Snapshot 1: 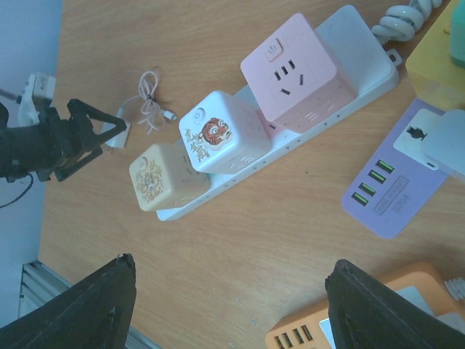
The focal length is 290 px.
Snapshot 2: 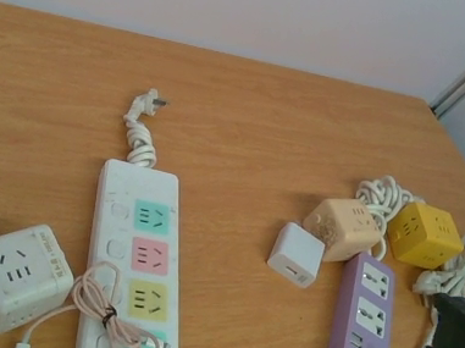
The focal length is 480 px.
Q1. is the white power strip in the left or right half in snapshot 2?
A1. left

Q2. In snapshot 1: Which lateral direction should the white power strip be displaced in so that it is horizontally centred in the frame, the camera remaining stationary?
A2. left

